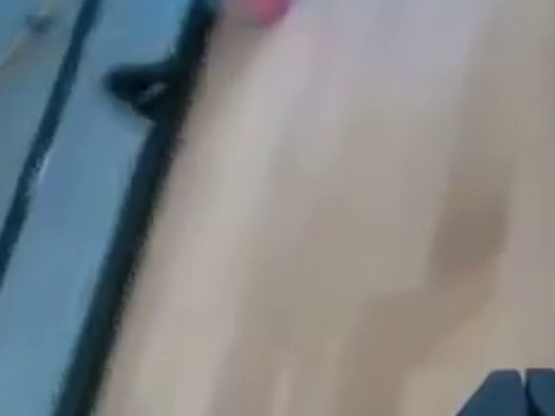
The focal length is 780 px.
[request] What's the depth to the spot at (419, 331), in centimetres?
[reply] Roughly 48.2 cm
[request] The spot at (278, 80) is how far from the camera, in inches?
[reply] Roughly 25.0 in
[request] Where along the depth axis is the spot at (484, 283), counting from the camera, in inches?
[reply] Roughly 18.6 in
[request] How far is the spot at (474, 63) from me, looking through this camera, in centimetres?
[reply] Roughly 54.7 cm
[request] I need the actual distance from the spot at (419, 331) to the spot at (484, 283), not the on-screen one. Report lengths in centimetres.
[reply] Roughly 5.1 cm
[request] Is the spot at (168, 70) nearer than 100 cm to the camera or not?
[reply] Yep
